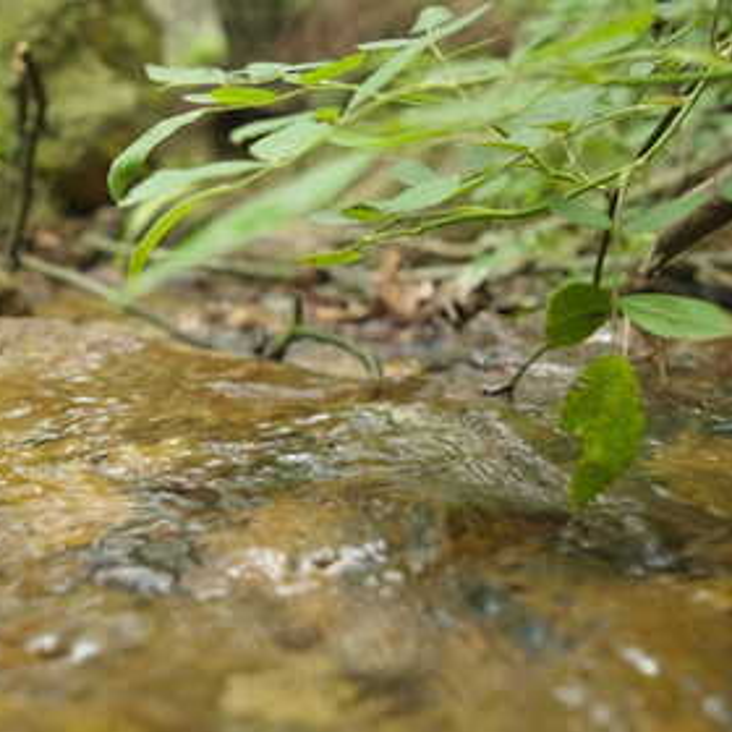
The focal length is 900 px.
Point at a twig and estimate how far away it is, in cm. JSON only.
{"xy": [27, 142], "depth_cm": 83.8}
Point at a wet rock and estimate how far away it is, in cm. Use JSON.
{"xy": [14, 346], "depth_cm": 60.5}
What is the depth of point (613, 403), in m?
0.317
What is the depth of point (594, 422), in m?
0.319
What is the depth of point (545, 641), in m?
0.287
